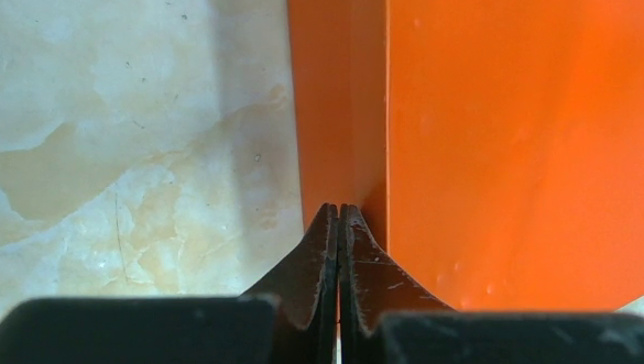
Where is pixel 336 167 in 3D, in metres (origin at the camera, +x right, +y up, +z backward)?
(0.005, 0.005, -0.156)

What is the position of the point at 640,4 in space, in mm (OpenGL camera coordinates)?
(120, 67, -169)

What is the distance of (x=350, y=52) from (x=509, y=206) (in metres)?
0.082

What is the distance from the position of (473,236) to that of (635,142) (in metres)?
0.090

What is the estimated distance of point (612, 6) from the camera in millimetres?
165

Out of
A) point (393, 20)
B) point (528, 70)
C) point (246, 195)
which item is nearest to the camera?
point (393, 20)

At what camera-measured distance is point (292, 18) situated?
6.51 inches

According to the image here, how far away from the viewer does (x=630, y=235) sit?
8.24 inches

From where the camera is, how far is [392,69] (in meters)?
0.133

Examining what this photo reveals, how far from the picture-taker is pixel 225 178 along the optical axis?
179 millimetres

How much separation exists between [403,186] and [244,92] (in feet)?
0.222

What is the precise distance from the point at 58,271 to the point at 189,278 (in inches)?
1.77

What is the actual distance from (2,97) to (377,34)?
10.8cm

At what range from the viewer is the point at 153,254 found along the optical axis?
0.177 m

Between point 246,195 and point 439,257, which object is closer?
point 439,257

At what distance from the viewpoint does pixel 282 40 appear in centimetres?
17.0

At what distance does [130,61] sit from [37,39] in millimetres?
25

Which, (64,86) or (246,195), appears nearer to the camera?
(64,86)

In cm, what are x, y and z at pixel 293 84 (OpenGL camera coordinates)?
(-1.1, 3.7, -17.9)

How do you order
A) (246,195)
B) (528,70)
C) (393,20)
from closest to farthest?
(393,20) < (528,70) < (246,195)

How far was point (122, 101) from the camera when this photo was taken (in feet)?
0.501

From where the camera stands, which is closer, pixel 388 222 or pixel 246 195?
pixel 388 222

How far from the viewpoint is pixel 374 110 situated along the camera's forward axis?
13.4 cm
